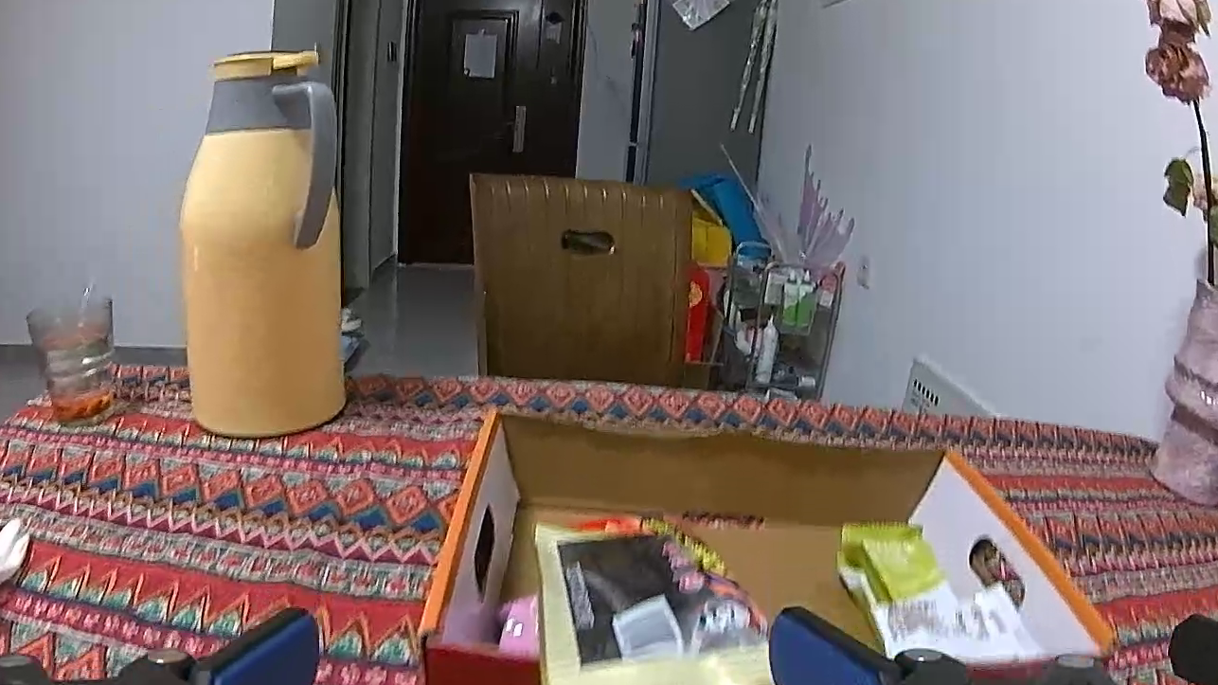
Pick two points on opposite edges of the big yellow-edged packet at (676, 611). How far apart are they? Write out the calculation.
Actual size ≈ 8.2 cm
Edges: (542, 624), (753, 605)
Size in the image = √((753 − 542)² + (624 − 605)²) = 212 px
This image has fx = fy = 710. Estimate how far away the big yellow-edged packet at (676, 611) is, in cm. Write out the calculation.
Depth = focal length × actual size ÷ size in the image = 710 × 8.2 ÷ 212 = 27.5 cm
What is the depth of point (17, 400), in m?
2.31
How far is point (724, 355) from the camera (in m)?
2.15
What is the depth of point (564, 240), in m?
1.16
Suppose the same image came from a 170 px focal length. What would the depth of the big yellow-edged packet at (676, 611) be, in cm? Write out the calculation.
Depth = focal length × actual size ÷ size in the image = 170 × 8.2 ÷ 212 = 6.6 cm
